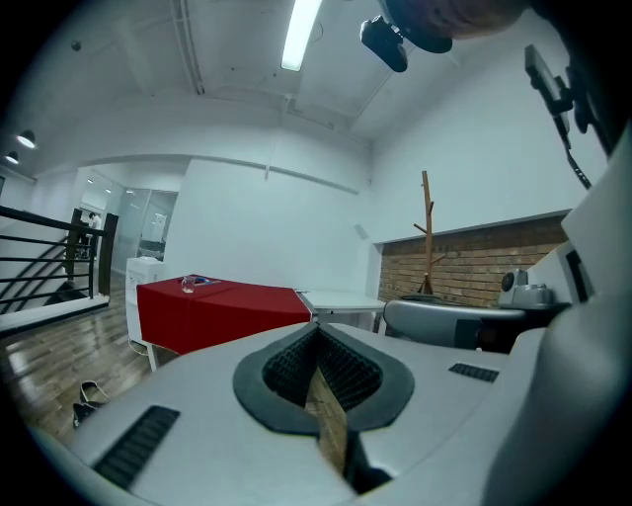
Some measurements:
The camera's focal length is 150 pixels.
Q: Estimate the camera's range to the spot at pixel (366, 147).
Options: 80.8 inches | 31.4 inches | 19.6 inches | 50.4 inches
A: 80.8 inches
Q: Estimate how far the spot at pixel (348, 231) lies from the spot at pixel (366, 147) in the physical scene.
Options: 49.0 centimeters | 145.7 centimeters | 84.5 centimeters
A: 145.7 centimeters
